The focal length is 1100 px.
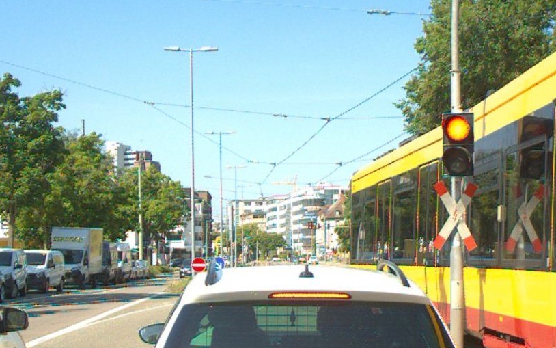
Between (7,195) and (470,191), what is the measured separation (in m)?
44.8

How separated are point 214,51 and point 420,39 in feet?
51.8

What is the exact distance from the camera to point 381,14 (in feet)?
69.2

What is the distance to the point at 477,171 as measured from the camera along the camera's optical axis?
13.3 m

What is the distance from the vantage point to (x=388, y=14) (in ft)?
69.0

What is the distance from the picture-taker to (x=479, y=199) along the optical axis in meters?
14.0

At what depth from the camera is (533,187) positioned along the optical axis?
1362 cm

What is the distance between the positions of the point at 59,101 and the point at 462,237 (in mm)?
44989

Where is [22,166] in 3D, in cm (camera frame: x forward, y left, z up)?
(5473, 1263, 35)

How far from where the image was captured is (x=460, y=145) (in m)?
13.3

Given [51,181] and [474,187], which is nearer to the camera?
[474,187]

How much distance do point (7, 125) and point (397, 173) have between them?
39.2 m

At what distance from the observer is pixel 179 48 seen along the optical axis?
4943cm

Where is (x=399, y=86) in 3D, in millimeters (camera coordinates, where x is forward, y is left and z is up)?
(60140, -6595, 4481)

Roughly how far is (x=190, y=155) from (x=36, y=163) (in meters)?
10.6

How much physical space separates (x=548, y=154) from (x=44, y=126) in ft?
153

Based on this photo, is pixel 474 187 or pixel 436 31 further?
pixel 436 31

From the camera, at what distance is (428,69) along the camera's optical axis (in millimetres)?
60539

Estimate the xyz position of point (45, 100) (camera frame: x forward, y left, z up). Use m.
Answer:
(56.47, 11.80, 3.51)

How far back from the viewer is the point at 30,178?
55.4m
